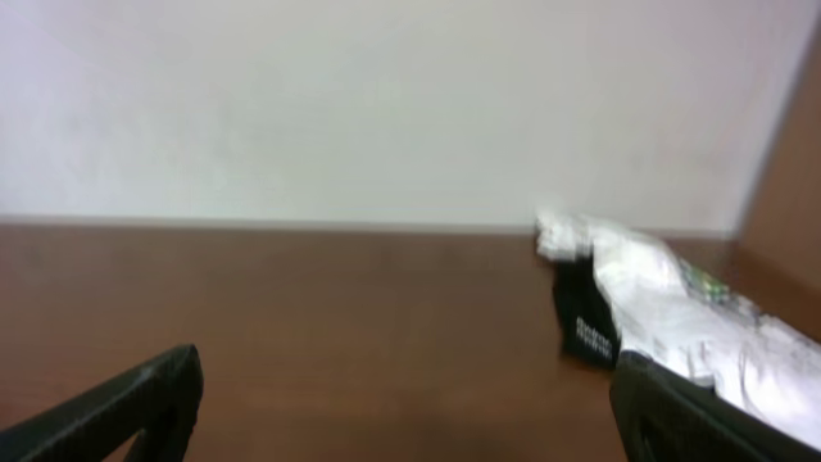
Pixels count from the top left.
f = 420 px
If the hand keeps moving straight where it points, how far until the fingertips are level with the grey garment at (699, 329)? (Unit: cm) A rough figure will do. Just the number. 23
Which side of the fingers is the grey garment on, and how far over? (Unit: cm) A rough figure will do. Just the number. Count right as positive. 26
